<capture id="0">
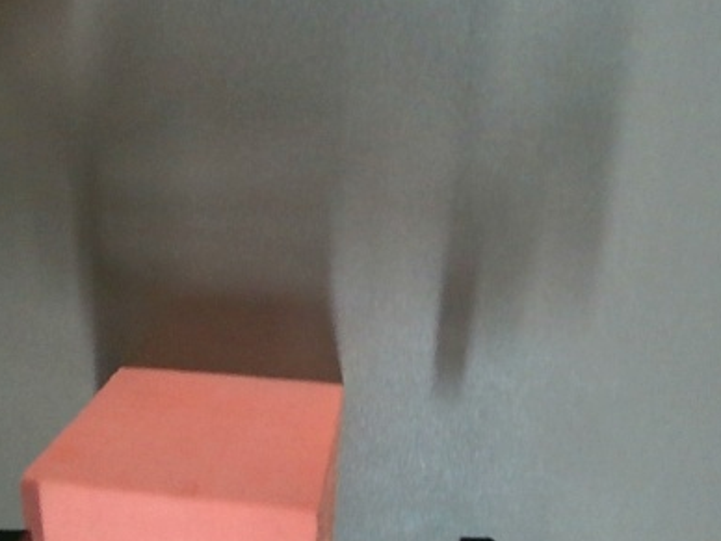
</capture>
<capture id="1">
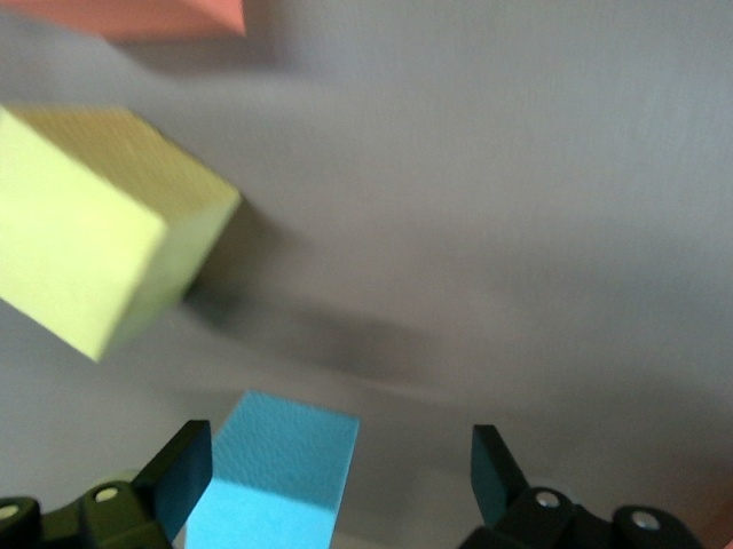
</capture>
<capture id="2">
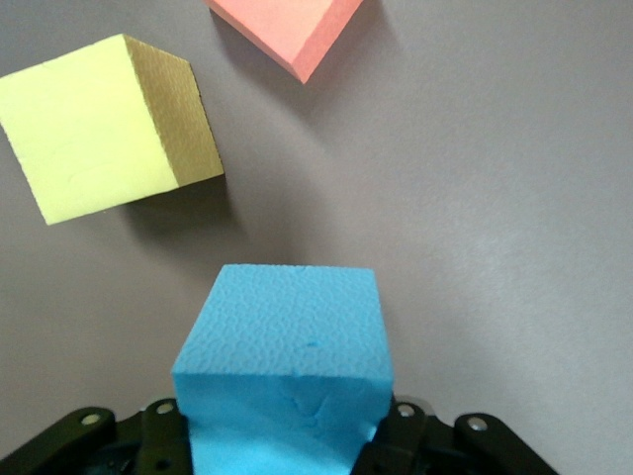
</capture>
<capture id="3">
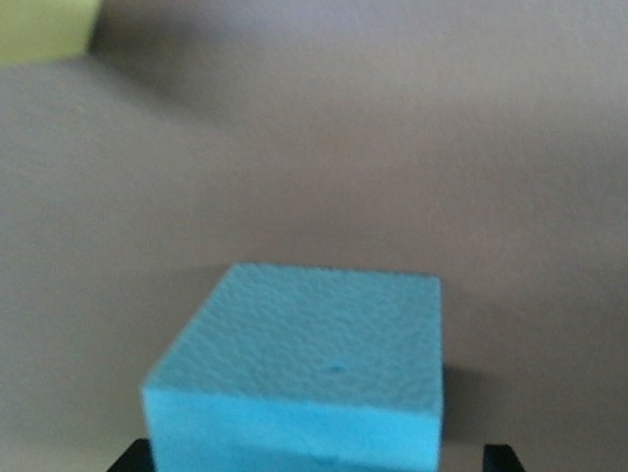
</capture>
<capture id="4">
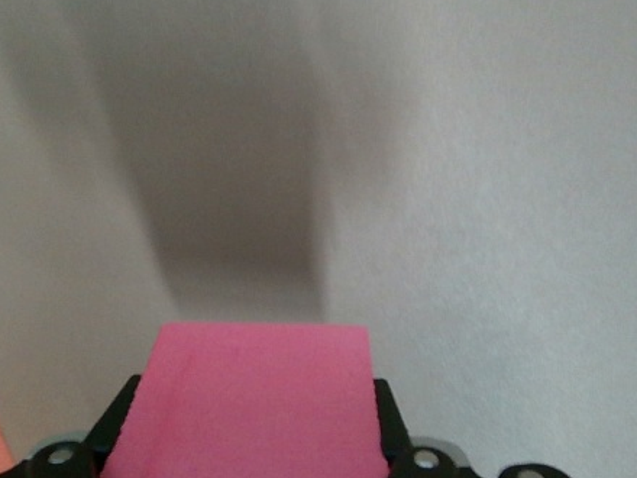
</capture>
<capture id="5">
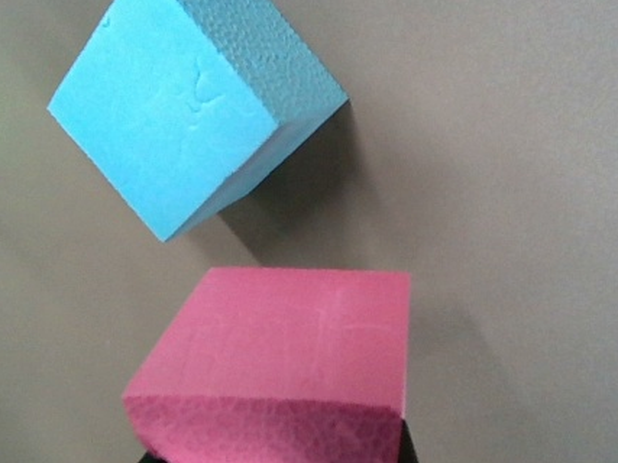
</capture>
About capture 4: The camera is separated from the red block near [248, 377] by 0.140 m.
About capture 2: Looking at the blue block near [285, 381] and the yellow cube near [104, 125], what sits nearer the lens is the blue block.
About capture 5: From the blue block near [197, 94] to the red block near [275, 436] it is 0.093 m.
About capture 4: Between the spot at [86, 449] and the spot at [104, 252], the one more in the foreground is the spot at [86, 449].
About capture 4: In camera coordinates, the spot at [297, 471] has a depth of 0.116 m.
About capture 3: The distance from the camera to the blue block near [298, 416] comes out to 0.098 m.
